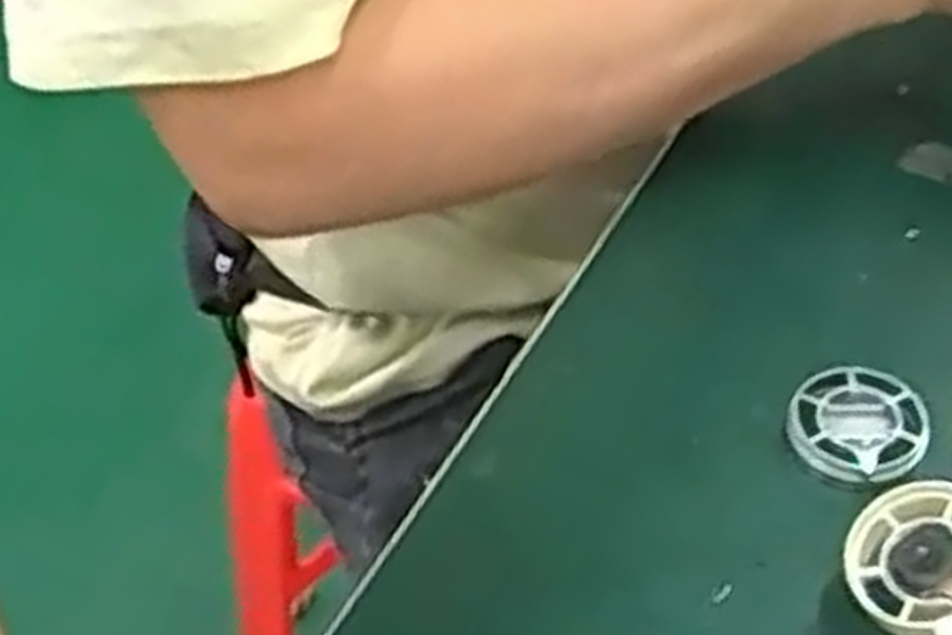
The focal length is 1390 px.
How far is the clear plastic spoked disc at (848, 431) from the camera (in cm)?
40.2
